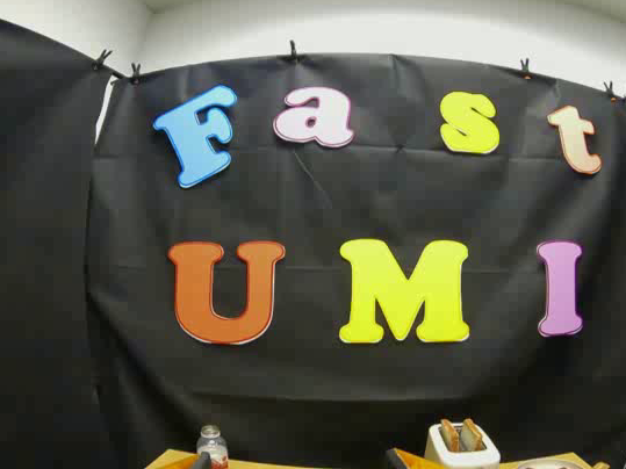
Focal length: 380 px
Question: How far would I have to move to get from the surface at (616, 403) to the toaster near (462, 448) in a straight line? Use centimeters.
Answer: approximately 58.8 centimetres

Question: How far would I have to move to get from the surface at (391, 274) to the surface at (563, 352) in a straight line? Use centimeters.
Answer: approximately 54.1 centimetres

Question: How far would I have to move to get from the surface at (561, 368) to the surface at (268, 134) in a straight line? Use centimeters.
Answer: approximately 109.4 centimetres

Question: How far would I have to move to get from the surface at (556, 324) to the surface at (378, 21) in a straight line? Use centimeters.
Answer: approximately 129.8 centimetres

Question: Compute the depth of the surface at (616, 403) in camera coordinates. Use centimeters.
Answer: approximately 65.8 centimetres

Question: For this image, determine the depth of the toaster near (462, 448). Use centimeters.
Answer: approximately 52.2 centimetres

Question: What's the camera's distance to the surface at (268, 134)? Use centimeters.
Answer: approximately 102.9 centimetres

